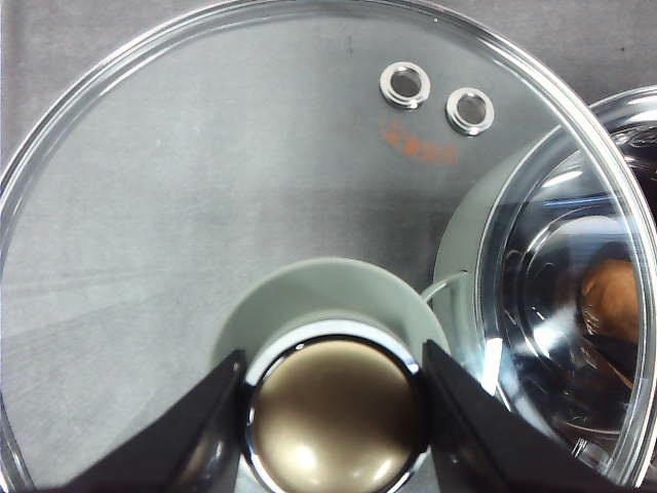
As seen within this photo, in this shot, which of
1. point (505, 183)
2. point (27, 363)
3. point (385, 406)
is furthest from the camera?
point (27, 363)

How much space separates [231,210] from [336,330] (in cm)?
33.7

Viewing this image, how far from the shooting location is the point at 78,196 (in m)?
0.423

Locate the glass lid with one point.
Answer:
(205, 184)

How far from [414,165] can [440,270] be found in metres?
0.107

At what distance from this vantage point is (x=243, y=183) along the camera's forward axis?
0.417m

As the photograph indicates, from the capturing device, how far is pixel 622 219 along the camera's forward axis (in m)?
0.168

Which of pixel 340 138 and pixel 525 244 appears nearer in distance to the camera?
pixel 525 244

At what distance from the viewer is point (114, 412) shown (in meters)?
0.397

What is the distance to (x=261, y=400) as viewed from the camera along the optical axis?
0.088m

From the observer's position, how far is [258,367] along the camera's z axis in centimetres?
9.4

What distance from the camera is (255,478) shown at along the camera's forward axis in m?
0.069

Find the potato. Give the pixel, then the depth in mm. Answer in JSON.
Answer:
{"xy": [611, 297], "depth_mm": 319}

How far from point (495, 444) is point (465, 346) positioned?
208 millimetres

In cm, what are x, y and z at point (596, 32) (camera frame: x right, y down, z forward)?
(22.6, -18.9, 41.5)

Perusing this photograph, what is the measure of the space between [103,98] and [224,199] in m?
0.266

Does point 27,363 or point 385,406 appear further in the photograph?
point 27,363

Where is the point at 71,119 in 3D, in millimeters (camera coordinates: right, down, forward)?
(-86, -40, 149)

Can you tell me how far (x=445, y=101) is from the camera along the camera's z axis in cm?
41.5
